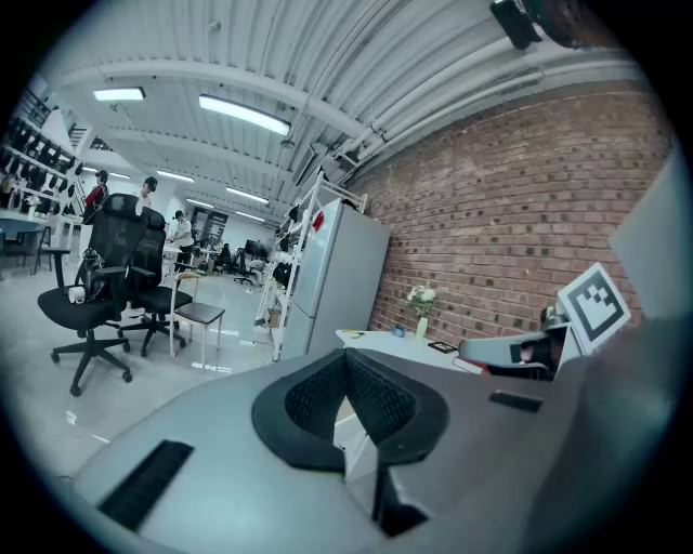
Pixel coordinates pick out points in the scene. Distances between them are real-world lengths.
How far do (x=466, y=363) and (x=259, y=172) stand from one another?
4.356m

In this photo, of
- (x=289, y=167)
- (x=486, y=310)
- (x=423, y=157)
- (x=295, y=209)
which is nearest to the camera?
(x=486, y=310)

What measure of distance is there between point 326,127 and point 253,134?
127.1 cm

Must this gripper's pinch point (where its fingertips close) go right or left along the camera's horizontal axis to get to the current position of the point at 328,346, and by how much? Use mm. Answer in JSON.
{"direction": "left", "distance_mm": 131}

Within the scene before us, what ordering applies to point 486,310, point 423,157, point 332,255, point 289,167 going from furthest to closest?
point 289,167 → point 423,157 → point 332,255 → point 486,310

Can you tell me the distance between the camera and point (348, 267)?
1.170m

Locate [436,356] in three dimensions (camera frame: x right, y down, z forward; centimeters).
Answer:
(41.7, 37.9, 63.8)

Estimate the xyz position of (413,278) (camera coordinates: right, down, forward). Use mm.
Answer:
(497, 39, 1144)

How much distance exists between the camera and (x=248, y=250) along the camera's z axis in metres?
3.844

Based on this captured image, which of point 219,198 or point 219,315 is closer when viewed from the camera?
point 219,315

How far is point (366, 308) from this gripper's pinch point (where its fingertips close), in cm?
122.7

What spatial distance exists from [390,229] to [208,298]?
10.031 ft

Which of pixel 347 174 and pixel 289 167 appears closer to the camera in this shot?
pixel 347 174

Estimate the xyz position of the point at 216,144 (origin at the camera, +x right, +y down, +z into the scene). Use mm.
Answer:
(-2467, -2471, 2123)

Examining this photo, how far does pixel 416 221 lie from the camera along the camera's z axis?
121.7 cm

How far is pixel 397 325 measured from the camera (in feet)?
3.809

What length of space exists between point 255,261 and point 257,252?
23.4 centimetres

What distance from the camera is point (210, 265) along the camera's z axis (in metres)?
3.663

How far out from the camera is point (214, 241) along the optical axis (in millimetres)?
3756

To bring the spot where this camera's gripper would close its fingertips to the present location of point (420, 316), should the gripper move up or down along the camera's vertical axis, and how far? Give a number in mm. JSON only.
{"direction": "down", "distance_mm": 237}

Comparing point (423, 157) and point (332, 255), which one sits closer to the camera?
point (332, 255)

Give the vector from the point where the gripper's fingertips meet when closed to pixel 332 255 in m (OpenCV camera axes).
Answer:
(-0.091, -0.172, 0.988)

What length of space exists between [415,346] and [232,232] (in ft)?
15.757

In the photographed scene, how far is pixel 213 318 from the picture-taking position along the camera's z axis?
1.064 meters

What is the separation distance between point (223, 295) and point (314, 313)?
2.743 metres

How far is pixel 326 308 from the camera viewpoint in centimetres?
111.0

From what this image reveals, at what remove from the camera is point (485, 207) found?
2.514 ft
